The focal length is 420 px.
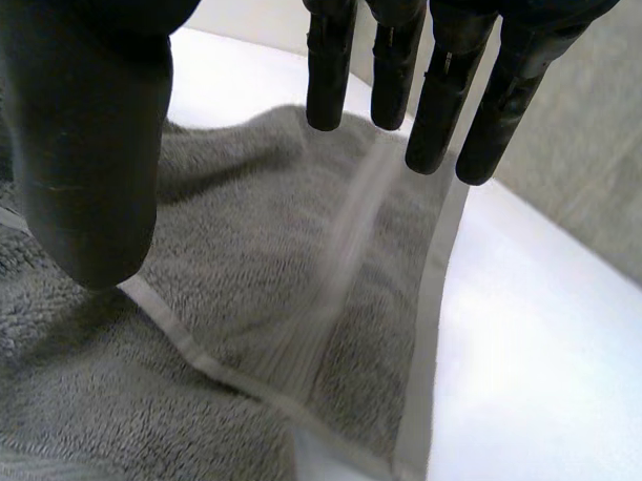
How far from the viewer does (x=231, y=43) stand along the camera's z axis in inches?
27.44

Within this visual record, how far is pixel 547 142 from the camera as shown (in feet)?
1.956

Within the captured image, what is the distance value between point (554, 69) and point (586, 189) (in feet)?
0.574

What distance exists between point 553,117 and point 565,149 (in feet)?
0.166

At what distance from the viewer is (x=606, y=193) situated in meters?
0.547

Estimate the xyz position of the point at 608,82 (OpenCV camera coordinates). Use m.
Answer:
(0.374, -0.206, 0.533)

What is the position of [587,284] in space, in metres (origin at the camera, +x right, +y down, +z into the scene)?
(0.316, 0.052, 0.486)

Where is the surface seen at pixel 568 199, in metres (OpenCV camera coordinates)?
(0.351, -0.059, 0.582)

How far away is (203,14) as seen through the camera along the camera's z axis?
2.212 ft

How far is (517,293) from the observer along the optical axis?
1.359 ft

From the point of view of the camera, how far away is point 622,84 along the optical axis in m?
0.523

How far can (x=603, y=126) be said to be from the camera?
1.778 feet

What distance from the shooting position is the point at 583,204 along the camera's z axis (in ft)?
1.866

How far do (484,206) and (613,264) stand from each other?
189 millimetres

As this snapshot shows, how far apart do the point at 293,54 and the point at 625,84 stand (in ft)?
1.810

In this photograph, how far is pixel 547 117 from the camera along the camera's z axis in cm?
59.3
